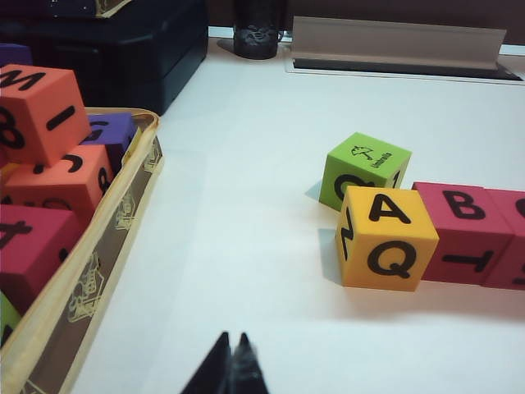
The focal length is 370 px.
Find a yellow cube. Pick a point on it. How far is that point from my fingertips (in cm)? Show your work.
Where the fingertips would meet: pixel (233, 347), depth ≈ 9.5 cm
Yellow cube: pixel (387, 238), depth ≈ 22.9 cm
Forward = object depth - fingertip depth = 22.9 - 9.5 = 13.4 cm
Right of the fingertips ≈ 8.2 cm
Down from the fingertips ≈ -1.3 cm
Distance = √(forward² + right² + down²) = √(13.4² + 8.2² + (-1.3)²) = 15.8 cm
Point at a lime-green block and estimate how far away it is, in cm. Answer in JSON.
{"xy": [365, 160], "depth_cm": 29.5}
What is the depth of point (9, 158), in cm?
25.8
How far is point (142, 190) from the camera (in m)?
0.313
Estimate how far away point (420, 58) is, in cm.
66.5
